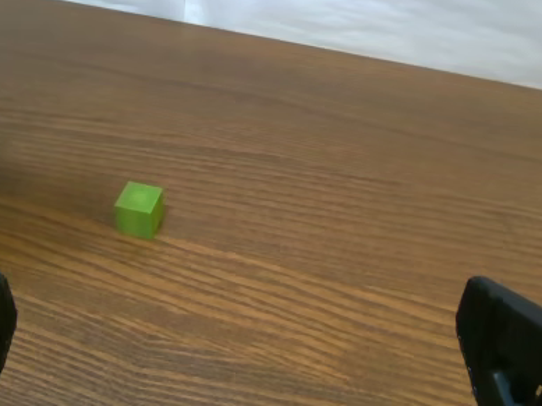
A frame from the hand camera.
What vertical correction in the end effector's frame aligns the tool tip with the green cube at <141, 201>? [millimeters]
Down: 104 mm

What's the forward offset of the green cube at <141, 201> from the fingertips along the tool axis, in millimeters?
194 mm

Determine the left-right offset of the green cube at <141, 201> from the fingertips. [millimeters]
Left: 68 mm

